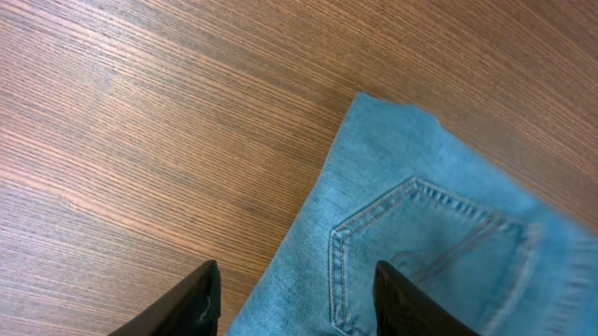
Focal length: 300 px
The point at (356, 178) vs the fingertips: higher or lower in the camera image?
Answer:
In the camera image, the point at (356, 178) appears higher than the fingertips.
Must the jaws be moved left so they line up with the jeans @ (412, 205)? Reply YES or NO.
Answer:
NO
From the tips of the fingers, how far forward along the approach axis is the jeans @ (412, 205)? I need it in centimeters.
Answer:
About 14.3 centimetres along the axis.
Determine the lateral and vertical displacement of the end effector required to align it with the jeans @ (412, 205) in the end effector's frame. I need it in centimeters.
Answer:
Move 9.4 centimetres to the right and 6.7 centimetres down.
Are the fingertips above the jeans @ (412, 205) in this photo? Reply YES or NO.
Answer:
NO.
